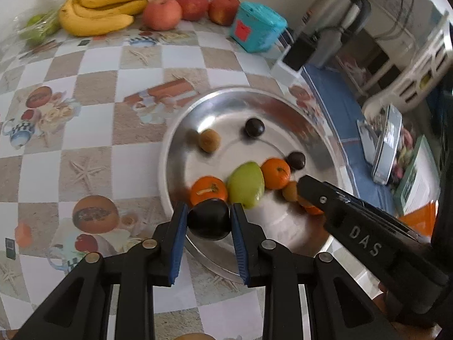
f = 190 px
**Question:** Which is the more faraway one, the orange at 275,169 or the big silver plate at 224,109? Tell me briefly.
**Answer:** That would be the big silver plate.

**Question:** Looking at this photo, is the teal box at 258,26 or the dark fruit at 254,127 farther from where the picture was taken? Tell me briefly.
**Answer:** The teal box, by depth.

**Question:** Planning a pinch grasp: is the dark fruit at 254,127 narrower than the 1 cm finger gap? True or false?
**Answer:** false

